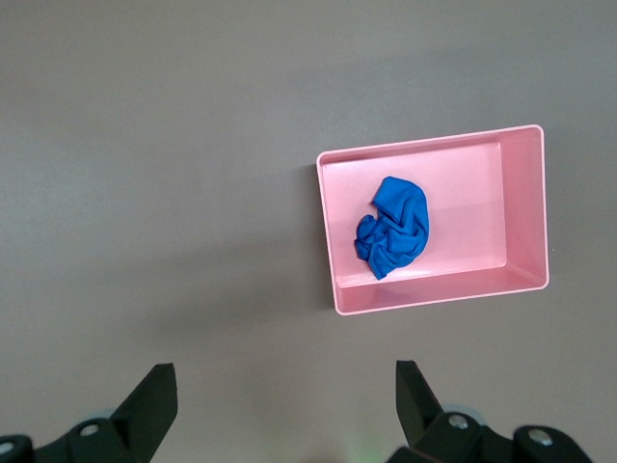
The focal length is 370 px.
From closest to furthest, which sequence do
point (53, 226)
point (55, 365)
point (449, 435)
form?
point (449, 435) → point (53, 226) → point (55, 365)

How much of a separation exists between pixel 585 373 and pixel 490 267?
27.7cm

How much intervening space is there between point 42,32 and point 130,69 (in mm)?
144

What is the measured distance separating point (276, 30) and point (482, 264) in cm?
51.8

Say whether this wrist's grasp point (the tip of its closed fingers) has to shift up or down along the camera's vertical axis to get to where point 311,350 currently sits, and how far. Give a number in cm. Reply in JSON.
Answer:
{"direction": "down", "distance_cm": 15.1}

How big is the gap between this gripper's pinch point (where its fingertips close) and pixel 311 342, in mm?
521

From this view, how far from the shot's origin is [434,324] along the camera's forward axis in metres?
0.661

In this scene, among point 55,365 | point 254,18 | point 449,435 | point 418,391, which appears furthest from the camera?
point 55,365

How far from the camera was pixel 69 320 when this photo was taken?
659 mm

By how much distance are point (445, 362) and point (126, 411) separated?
0.658 meters

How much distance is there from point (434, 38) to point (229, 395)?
70.5cm

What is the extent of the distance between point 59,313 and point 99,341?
8.7 cm

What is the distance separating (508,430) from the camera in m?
0.695

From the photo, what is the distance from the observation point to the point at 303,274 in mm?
646

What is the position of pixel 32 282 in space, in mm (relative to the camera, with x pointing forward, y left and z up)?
(647, 488, -86)

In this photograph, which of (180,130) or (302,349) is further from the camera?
(302,349)

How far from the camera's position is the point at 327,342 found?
666 millimetres

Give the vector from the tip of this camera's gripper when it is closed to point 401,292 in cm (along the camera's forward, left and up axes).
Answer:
(44.6, -15.9, -3.8)

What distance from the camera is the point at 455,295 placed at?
57.2cm

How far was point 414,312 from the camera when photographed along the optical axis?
2.157ft

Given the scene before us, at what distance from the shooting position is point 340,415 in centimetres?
68.9

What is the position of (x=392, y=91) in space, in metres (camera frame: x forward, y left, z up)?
(0.597, -0.132, 0.228)

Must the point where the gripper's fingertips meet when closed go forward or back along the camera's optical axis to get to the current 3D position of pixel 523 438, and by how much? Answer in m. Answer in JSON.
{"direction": "back", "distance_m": 0.067}

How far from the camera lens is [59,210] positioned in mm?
627

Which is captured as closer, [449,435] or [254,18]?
[449,435]

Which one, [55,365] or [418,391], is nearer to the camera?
[418,391]

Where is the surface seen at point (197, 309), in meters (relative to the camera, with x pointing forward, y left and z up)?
(0.656, 0.200, -0.134)
